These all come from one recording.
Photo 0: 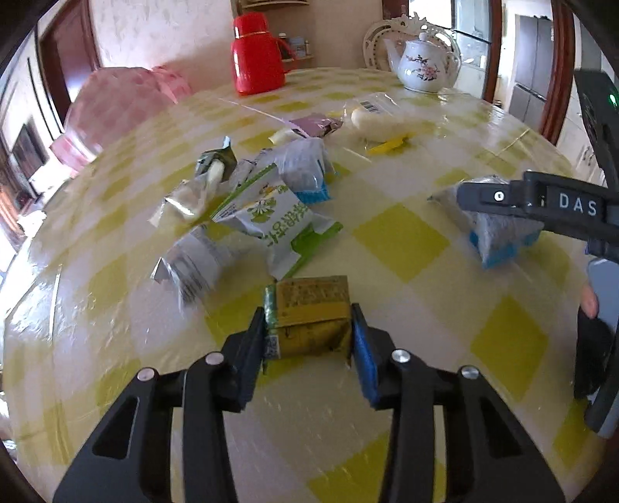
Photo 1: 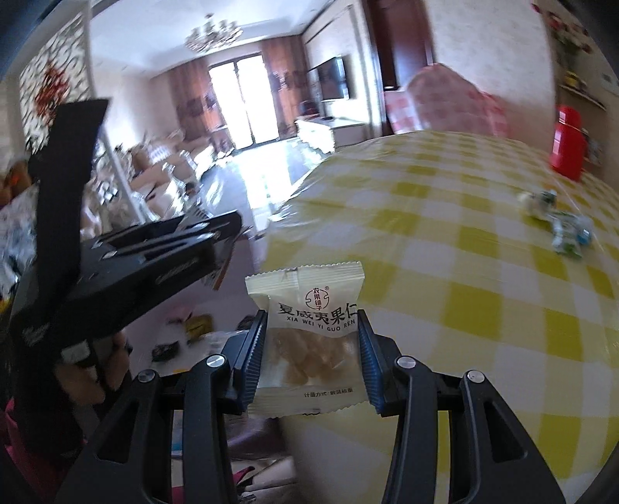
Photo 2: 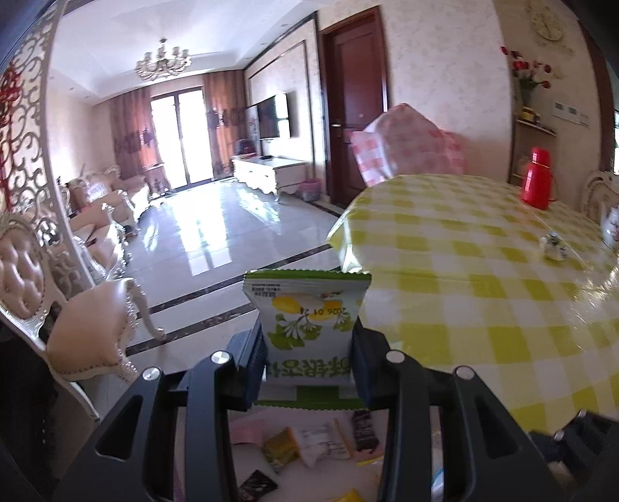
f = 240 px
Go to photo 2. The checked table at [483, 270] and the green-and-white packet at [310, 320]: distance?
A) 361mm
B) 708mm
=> A
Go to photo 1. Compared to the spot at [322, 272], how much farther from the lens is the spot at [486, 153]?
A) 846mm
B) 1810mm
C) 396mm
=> C
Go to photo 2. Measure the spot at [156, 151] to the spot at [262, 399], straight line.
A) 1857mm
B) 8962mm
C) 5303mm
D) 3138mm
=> C
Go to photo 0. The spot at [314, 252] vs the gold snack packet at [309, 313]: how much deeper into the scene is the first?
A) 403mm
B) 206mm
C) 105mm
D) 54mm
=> D
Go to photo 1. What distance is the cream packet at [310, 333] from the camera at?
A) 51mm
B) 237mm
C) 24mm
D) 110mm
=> D
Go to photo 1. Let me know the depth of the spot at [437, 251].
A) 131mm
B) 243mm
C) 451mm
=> B
